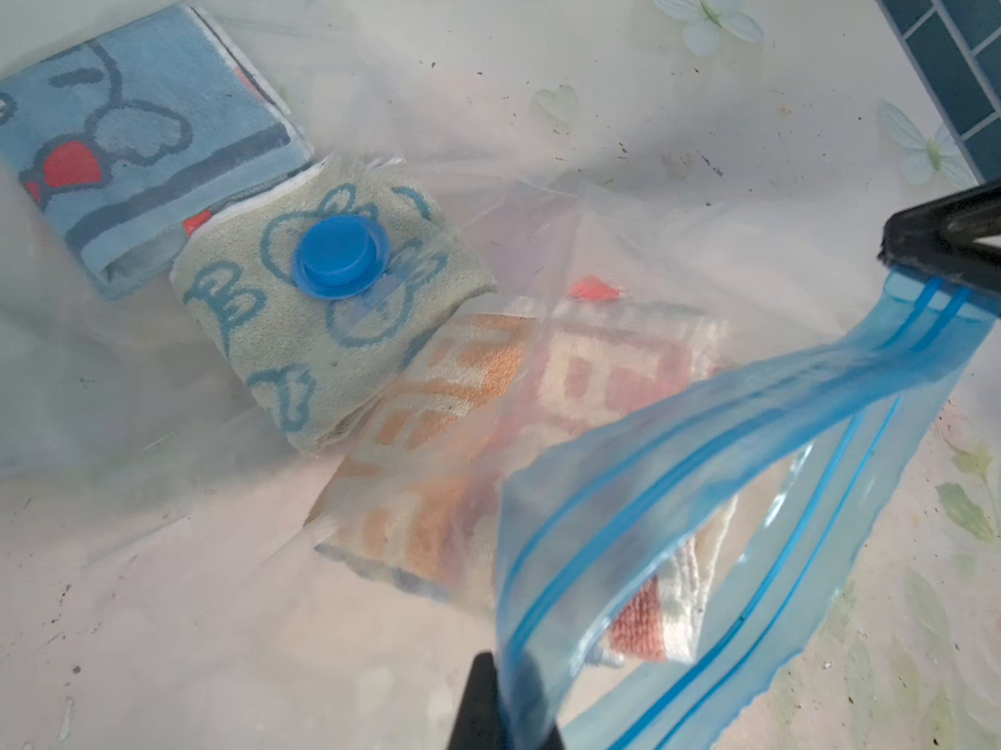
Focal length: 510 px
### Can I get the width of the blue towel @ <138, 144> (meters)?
0.145 meters

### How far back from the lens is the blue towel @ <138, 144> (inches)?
11.7 inches

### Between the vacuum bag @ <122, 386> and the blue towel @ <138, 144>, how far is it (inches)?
5.4 inches

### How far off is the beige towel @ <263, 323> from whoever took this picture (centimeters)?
27.9 centimeters

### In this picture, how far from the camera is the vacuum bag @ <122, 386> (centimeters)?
26.5 centimeters

